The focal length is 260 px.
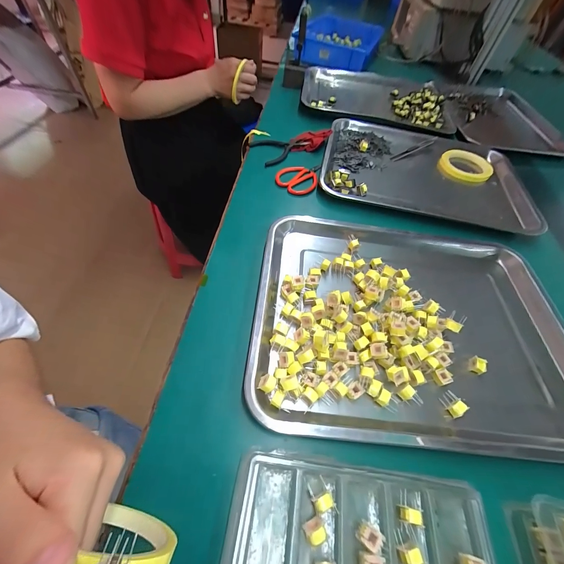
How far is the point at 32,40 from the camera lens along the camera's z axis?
165.5 centimetres

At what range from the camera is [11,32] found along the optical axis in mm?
1569

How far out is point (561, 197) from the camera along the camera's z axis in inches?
25.46

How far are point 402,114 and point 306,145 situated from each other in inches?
12.24

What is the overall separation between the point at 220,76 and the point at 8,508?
2.547ft

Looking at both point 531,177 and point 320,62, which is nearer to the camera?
point 531,177

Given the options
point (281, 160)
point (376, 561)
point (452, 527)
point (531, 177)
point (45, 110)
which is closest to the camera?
point (376, 561)

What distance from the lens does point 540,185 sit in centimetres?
64.2

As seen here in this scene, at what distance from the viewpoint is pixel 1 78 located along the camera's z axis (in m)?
1.658

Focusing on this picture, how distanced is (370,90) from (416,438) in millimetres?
880

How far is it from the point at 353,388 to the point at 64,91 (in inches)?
103.24

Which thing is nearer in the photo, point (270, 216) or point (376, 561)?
point (376, 561)

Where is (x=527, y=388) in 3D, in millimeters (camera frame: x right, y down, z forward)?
(282, 122, 303)

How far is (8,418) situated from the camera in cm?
17.6

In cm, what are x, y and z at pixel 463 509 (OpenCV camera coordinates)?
(15.7, 19.7, 22.8)

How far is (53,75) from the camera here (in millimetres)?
1767

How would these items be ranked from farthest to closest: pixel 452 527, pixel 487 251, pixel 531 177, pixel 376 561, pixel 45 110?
pixel 45 110
pixel 531 177
pixel 487 251
pixel 452 527
pixel 376 561

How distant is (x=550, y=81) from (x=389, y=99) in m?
0.793

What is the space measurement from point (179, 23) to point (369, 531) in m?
0.863

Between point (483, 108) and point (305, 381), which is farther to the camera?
point (483, 108)

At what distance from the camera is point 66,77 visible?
1814mm

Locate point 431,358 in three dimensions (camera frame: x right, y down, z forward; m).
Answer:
(0.170, 0.087, 0.299)

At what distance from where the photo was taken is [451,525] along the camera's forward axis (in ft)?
0.741
